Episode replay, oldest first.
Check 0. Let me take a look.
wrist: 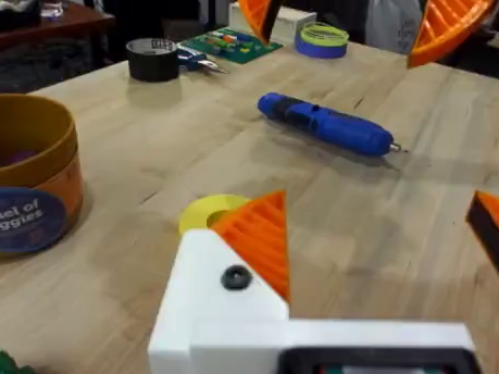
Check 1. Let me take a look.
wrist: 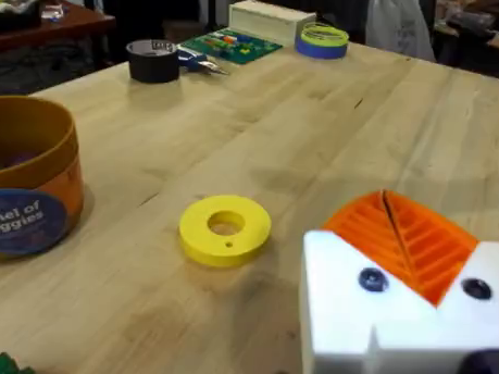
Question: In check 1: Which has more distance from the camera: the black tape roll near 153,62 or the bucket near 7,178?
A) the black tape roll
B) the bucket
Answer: A

